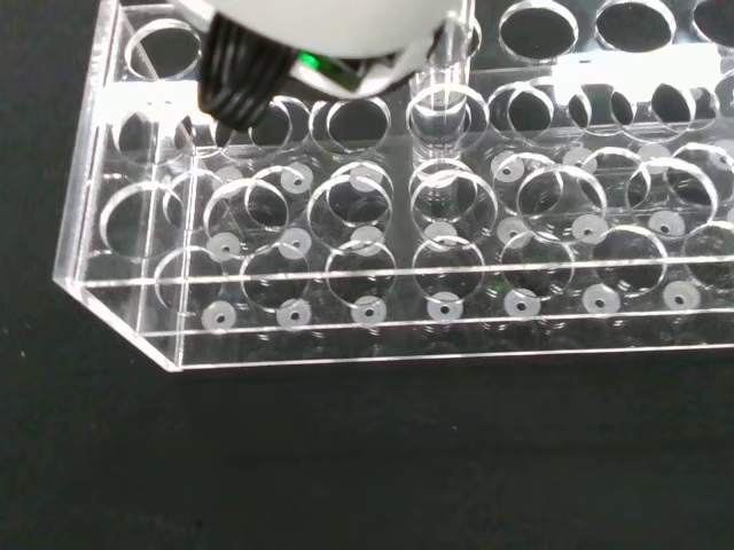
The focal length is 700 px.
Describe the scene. A clear plastic rack with rows of round holes sits on a dark surface. A white device with black ribbed cabling and a small green light reaches in from the top, and what looks like a clear tube stands in one of the holes.
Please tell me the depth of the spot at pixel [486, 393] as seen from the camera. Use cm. 21.6 centimetres
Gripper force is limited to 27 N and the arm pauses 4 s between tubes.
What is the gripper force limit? 27 N
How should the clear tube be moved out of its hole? Straight up, with a light grip.
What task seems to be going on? The robot seems to be placing a clear tube into a rack or taking one out.
